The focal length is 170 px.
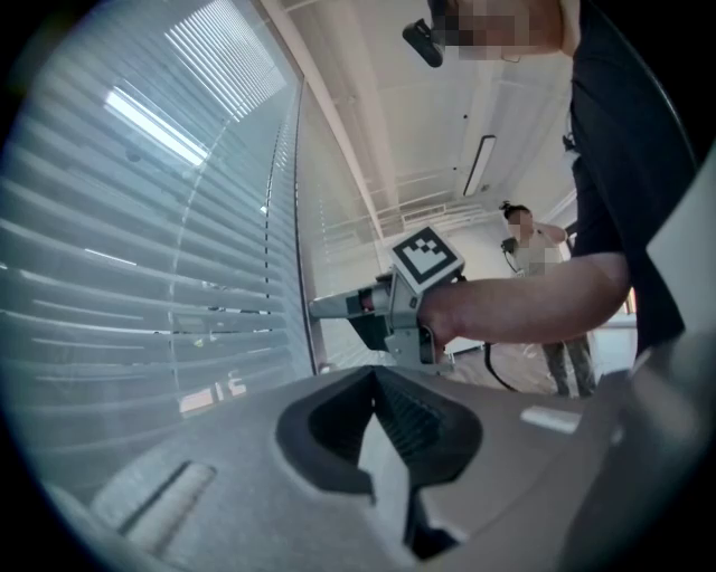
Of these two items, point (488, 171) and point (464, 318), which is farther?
point (488, 171)

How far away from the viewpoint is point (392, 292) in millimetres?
169

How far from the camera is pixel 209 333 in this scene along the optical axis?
0.120 meters

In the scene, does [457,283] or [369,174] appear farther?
[369,174]

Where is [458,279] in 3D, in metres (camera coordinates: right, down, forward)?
(0.108, -0.002, 0.174)

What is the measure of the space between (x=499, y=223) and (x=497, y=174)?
109.7cm

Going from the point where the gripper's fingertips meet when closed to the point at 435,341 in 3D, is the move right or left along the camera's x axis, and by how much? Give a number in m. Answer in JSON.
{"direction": "right", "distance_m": 0.073}

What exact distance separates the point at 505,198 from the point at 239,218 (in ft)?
14.527

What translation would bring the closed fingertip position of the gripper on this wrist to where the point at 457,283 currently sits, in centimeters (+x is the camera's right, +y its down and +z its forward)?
(9.7, -5.2, 6.1)

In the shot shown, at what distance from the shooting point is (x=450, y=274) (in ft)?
0.521

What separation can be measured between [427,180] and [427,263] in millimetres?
3315

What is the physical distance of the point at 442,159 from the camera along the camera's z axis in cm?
223.9

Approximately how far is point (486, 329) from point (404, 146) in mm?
2794

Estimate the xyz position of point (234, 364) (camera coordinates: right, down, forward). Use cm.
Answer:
(-12.5, 8.2, 13.4)

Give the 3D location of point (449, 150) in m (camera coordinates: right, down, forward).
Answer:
(1.371, -2.065, 2.062)

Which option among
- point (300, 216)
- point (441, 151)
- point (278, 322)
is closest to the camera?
point (278, 322)

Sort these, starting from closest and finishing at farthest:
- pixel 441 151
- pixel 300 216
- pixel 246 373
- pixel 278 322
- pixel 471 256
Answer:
1. pixel 246 373
2. pixel 278 322
3. pixel 300 216
4. pixel 441 151
5. pixel 471 256

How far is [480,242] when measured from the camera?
3059 millimetres

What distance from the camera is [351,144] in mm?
1932

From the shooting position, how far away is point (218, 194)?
14.9 cm

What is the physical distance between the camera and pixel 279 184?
26.6 centimetres

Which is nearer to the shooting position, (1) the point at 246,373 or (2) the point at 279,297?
(1) the point at 246,373

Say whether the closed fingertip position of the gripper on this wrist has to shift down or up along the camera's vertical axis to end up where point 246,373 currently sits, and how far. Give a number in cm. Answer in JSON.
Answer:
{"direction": "down", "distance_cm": 4.2}

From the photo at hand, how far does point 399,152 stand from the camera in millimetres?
2117

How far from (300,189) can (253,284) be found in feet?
0.853

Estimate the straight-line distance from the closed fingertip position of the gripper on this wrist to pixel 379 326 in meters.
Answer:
0.108

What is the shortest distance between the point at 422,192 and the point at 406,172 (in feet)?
2.155
